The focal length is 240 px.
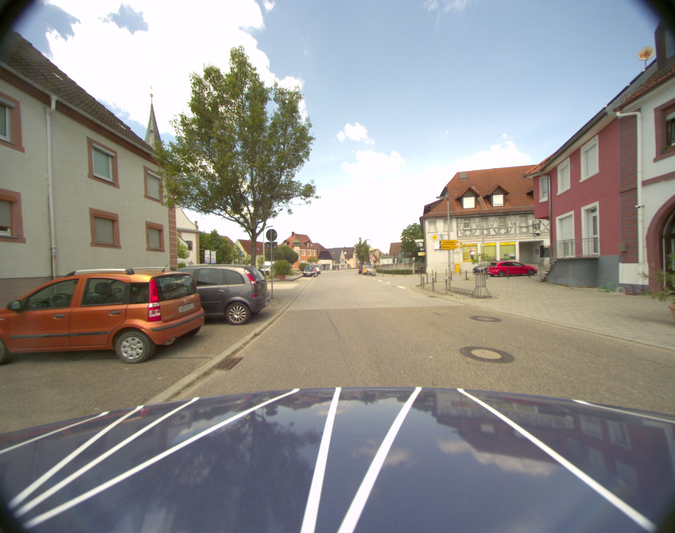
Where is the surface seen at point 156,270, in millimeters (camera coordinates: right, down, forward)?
(-9283, 55, 12056)

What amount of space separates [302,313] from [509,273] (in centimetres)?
2072

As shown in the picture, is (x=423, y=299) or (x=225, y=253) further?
(x=225, y=253)

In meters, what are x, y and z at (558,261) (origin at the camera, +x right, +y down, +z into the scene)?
(12.17, -0.41, 13.13)

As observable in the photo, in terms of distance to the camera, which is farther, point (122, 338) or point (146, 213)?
point (146, 213)

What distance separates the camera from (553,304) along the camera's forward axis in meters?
8.59

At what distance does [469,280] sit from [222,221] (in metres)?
18.4

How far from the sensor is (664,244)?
8.95 m

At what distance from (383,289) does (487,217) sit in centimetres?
2203

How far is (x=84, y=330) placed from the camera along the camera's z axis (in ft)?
12.2

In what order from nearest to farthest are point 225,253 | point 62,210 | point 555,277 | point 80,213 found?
point 62,210 → point 80,213 → point 555,277 → point 225,253

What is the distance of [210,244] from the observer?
63.4m

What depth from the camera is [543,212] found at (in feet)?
54.5

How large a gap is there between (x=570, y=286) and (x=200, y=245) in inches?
2785

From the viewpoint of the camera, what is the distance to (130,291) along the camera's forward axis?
12.7 feet

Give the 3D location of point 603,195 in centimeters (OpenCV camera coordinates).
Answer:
(1238, -343, 1107)

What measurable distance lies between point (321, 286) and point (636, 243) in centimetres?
1634

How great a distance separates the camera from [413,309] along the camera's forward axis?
28.0ft

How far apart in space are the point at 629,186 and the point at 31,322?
719 inches

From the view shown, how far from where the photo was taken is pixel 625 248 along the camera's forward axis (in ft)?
32.3

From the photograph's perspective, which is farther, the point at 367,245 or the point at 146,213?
the point at 367,245

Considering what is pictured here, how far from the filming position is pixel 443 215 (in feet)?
98.1

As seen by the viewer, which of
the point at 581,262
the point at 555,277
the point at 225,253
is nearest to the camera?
the point at 581,262
